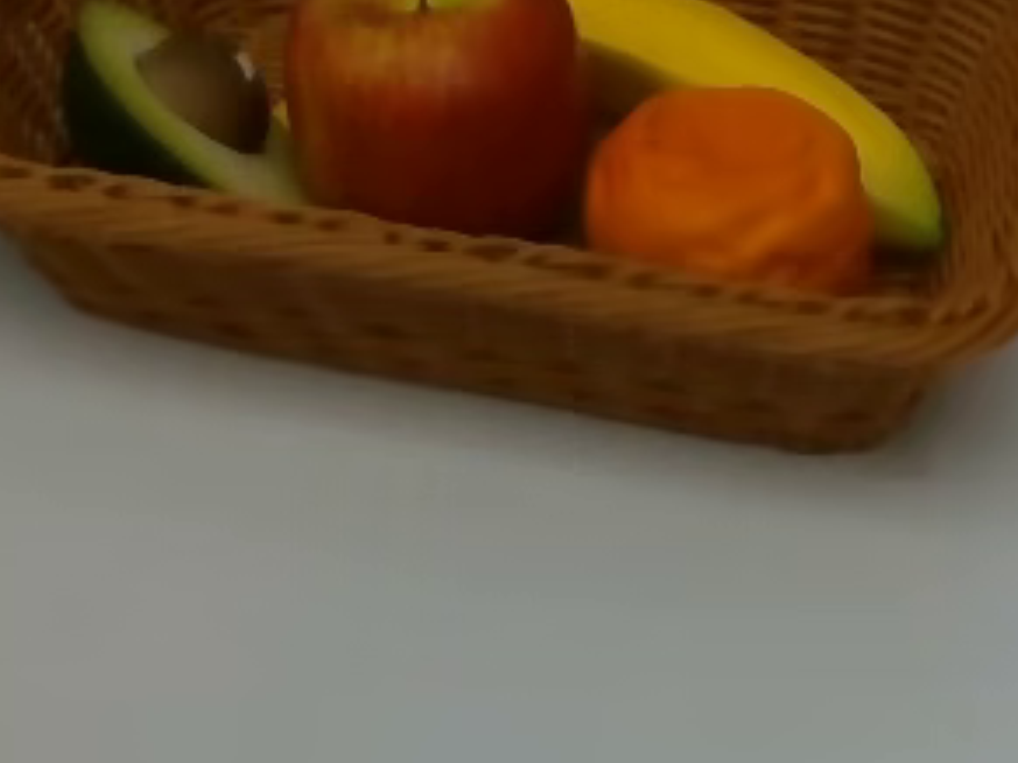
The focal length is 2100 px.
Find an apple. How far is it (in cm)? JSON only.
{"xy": [442, 117], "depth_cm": 52.8}
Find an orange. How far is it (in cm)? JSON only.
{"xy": [722, 180], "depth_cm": 52.6}
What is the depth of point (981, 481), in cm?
55.8
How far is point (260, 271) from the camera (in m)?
0.53
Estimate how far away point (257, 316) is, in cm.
55.0
